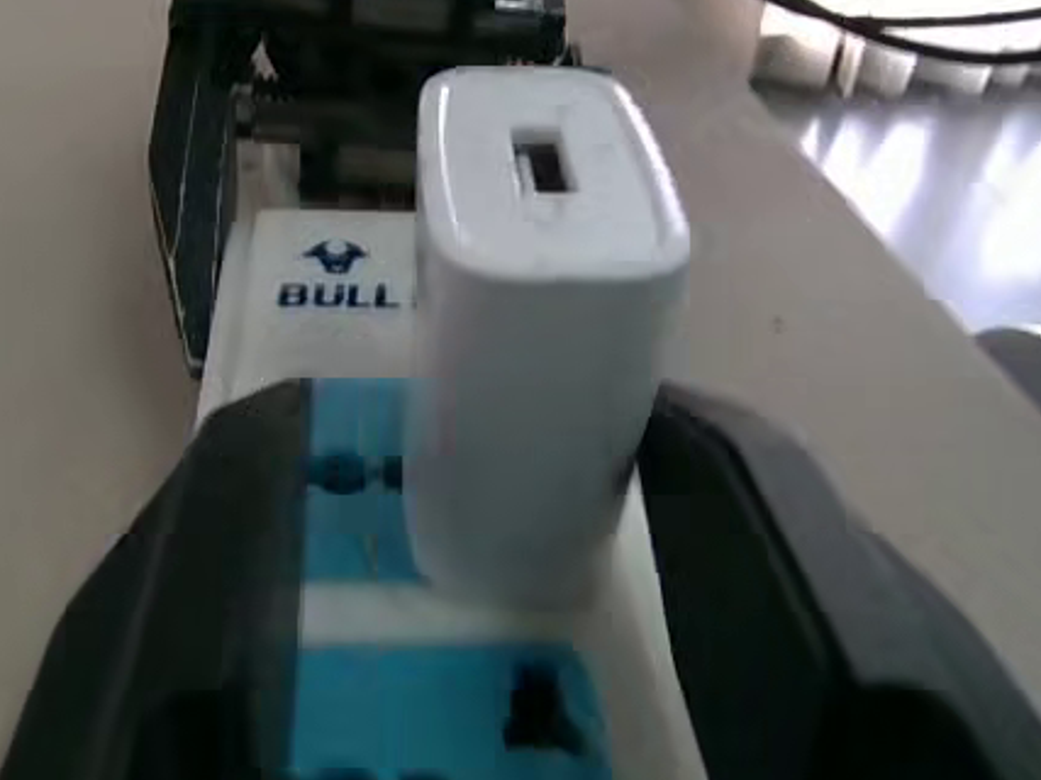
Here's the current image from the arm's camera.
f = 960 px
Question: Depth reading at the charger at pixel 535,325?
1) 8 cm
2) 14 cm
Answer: 1

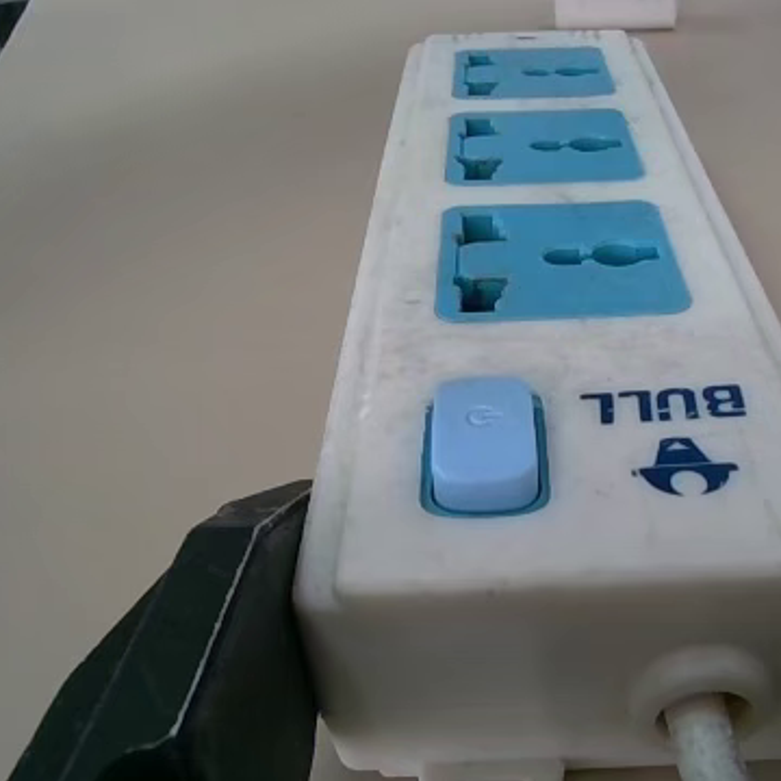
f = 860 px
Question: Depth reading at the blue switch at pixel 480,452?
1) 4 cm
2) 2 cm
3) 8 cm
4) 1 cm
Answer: 3

